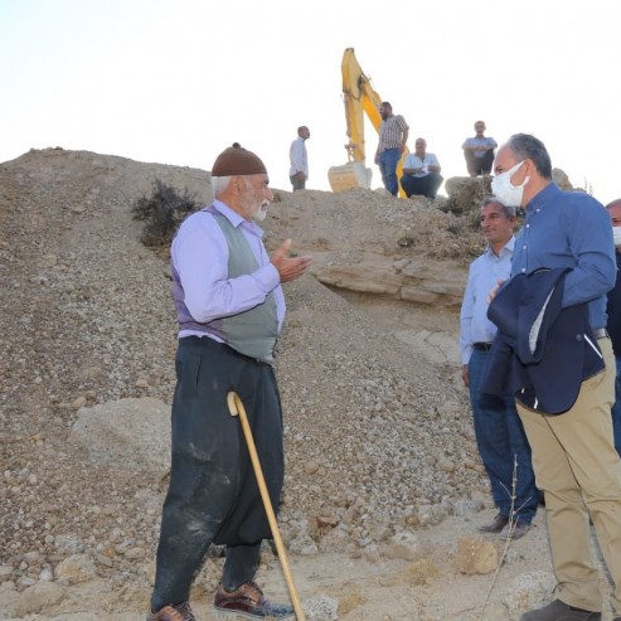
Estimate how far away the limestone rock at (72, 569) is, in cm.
410.9
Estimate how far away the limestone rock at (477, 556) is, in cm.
398.6
